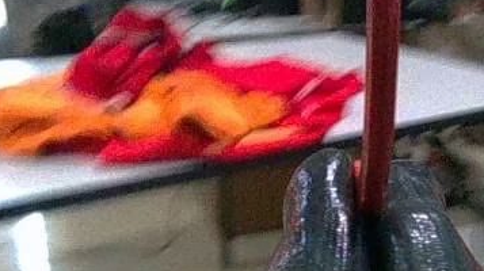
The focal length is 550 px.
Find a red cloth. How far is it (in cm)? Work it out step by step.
Pixel: (138, 45)
Edges: (88, 95), (166, 17)
Apparent size = sqrt((166 - 88)**2 + (95 - 17)**2) = 110 px
Actual size ~ 14.0 cm
Distance = focal length * actual size / apparent size = 550 * 14.0 / 110 = 70.0 cm
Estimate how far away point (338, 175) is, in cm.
8.1
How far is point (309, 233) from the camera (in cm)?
7.0
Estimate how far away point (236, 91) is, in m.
0.68
